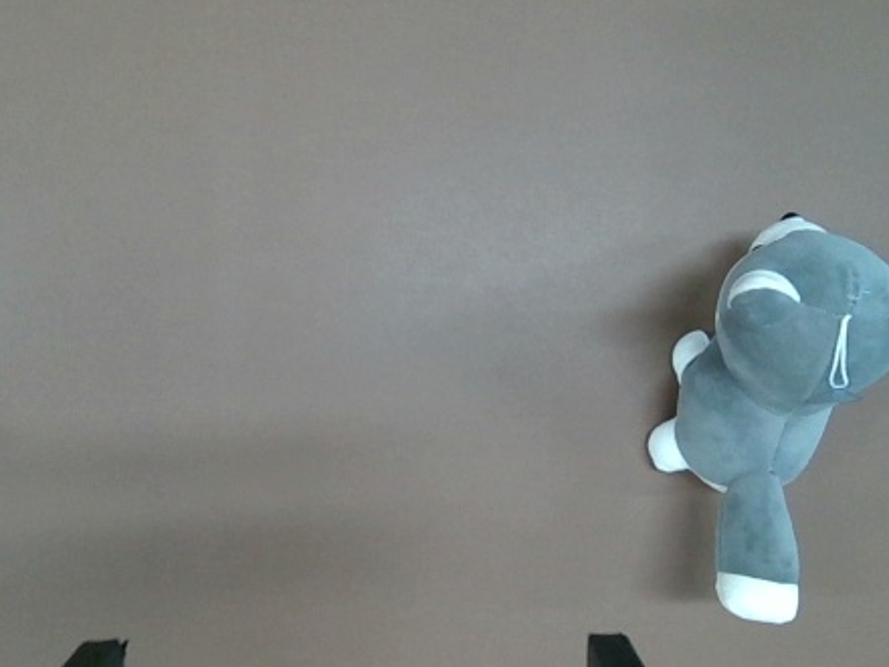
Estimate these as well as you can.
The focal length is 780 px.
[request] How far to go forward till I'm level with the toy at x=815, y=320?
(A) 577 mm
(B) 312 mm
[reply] B
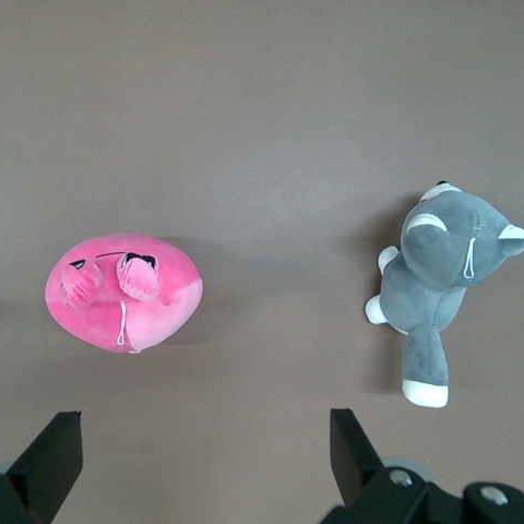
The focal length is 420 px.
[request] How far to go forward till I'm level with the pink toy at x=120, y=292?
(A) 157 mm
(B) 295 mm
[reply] B
